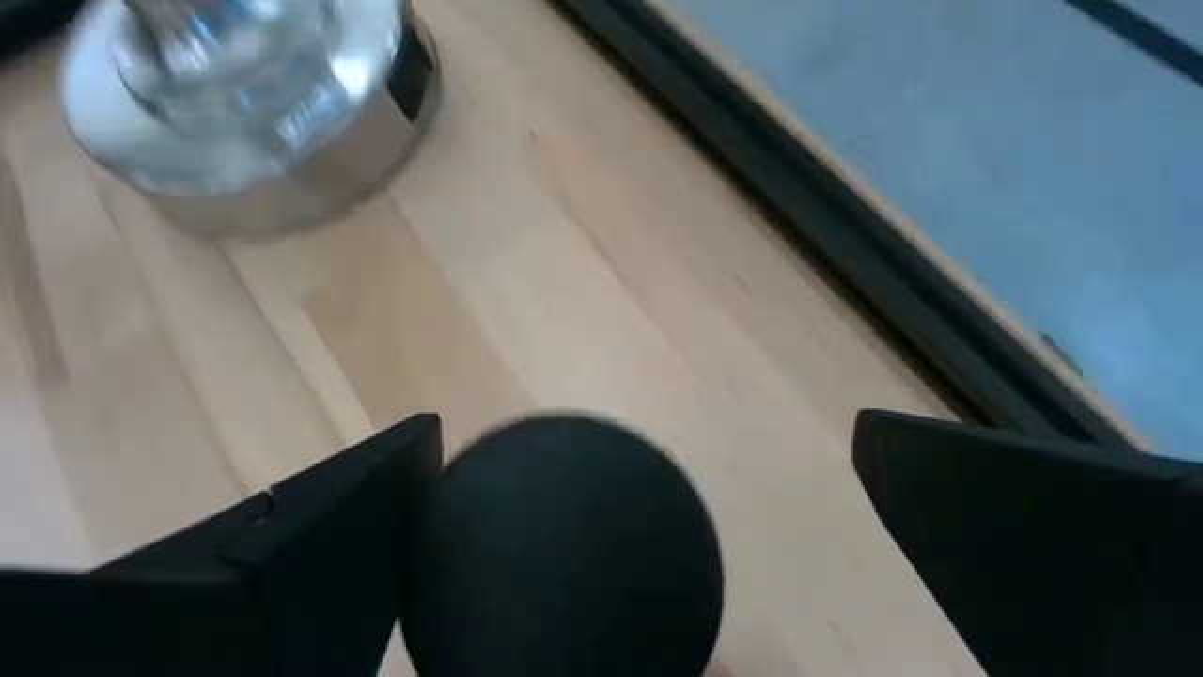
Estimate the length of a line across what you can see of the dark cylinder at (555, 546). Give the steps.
True size ≈ 4.4 cm
Edge pixels: (416, 546), (718, 546)
Apparent size = 718 − 416 = 302 px
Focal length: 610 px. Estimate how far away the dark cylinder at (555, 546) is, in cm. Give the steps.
Distance = focal length × true size / apparent size = 610 × 4.4 / 302 = 8.9 cm
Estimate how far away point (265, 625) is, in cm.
6.0
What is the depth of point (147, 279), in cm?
22.8
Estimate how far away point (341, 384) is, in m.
0.205
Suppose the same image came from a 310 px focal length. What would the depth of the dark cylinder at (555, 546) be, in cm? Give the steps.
Distance = focal length × true size / apparent size = 310 × 4.4 / 302 = 4.5 cm
